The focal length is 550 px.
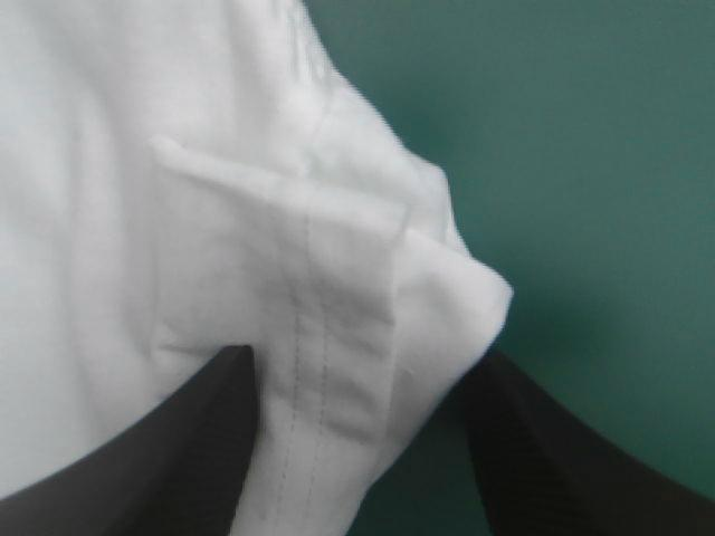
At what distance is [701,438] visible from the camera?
0.125 m

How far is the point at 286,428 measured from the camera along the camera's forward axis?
0.121 m

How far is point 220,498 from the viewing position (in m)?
0.098

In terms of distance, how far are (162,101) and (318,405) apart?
0.072 meters

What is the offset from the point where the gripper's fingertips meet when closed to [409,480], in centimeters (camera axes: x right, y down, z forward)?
(1.1, 2.4, 0.8)

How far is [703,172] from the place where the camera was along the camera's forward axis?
11.3cm

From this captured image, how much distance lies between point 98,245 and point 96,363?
2.8 cm

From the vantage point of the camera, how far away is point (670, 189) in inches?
4.48

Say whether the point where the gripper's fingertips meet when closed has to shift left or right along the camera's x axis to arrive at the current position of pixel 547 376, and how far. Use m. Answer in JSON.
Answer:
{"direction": "right", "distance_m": 0.041}

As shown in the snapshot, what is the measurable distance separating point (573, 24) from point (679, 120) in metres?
0.029

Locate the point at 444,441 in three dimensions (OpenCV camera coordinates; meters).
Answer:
(0.020, 0.046, 0.128)

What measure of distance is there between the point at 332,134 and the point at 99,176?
5.2 centimetres

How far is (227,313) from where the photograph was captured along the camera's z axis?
120 mm

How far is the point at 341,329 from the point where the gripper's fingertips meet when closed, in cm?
1.7

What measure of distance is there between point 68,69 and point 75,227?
33 millimetres

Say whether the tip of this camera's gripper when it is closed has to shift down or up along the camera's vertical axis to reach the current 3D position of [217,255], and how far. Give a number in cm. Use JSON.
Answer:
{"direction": "up", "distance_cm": 2.9}

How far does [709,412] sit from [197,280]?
11.6 cm

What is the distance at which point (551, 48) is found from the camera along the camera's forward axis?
109mm

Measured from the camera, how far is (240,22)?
111 mm

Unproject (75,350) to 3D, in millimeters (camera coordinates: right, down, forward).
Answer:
(-64, 25, 127)

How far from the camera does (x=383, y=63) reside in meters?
0.111

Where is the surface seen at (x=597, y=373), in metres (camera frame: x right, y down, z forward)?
(0.053, 0.029, 0.123)
